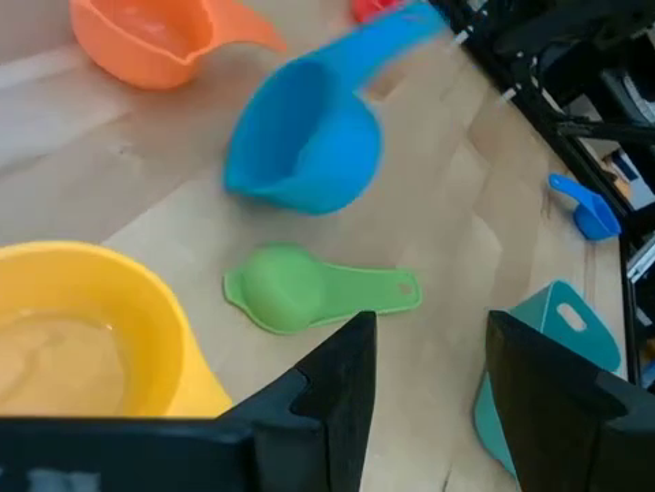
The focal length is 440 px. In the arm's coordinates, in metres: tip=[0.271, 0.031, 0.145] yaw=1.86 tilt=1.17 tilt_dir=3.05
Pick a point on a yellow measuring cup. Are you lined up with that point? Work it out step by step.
Yellow measuring cup: at (37, 289)
Where the gripper would land, going straight down: (187, 454)
Error right in the picture ≈ -0.082 m
Error up in the picture ≈ 0.039 m
Picture right, in the arm's axes = (cos(yaw), sin(yaw)) = (cos(1.86), sin(1.86)) = (-0.285, 0.958)
Picture up, in the arm's axes = (-sin(yaw), cos(yaw)) = (-0.958, -0.285)
Move = error right × picture right + error up × picture up = -0.082 × (-0.285, 0.958) + 0.039 × (-0.958, -0.285) = (-0.014, -0.090) m
New position = tip + move = (0.271, 0.031) + (-0.014, -0.090) = (0.257, -0.059) m
Distance to move = √((-0.014)² + (-0.090)²) = 0.091 m
Lined up (within 0.02 m)? 0.091 ≥ 0.02, so no
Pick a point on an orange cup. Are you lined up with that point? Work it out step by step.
Orange cup: at (158, 56)
Where the gripper would land, going straight down: (187, 454)
Error right in the picture ≈ -0.089 m
Error up in the picture ≈ 0.186 m
Picture right, in the arm's axes = (cos(yaw), sin(yaw)) = (cos(1.86), sin(1.86)) = (-0.285, 0.958)
Picture up, in the arm's axes = (-sin(yaw), cos(yaw)) = (-0.958, -0.285)
Move = error right × picture right + error up × picture up = -0.089 × (-0.285, 0.958) + 0.186 × (-0.958, -0.285) = (-0.153, -0.138) m
New position = tip + move = (0.271, 0.031) + (-0.153, -0.138) = (0.118, -0.107) m
Distance to move = √((-0.153)² + (-0.138)²) = 0.206 m
Lined up (within 0.02 m)? 0.206 ≥ 0.02, so no
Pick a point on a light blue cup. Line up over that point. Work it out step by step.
Light blue cup: at (270, 175)
Where the gripper would land, going straight down: (187, 454)
Error right in the picture ≈ -0.010 m, ignoring height (the point only appears right of the landing spot because of the viewpoint)
Error up in the picture ≈ 0.143 m
Picture right, in the arm's axes = (cos(yaw), sin(yaw)) = (cos(1.86), sin(1.86)) = (-0.285, 0.958)
Picture up, in the arm's axes = (-sin(yaw), cos(yaw)) = (-0.958, -0.285)
Move = error right × picture right + error up × picture up = -0.010 × (-0.285, 0.958) + 0.143 × (-0.958, -0.285) = (-0.134, -0.050) m
New position = tip + move = (0.271, 0.031) + (-0.134, -0.050) = (0.137, -0.019) m
Distance to move = √((-0.134)² + (-0.050)²) = 0.143 m
Lined up before the move (within 0.02 m)? 0.143 ≥ 0.02, so no
